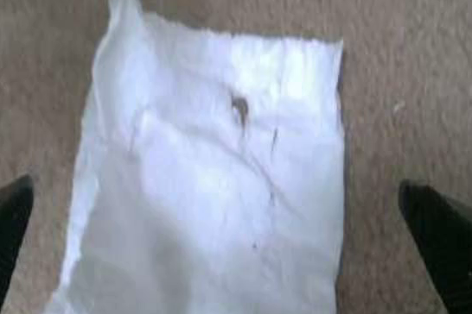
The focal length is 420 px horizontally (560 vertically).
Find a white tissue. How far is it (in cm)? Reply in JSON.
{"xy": [195, 289], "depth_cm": 14.0}
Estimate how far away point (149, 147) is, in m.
0.154
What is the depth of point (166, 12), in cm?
18.2
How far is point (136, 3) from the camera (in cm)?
15.9
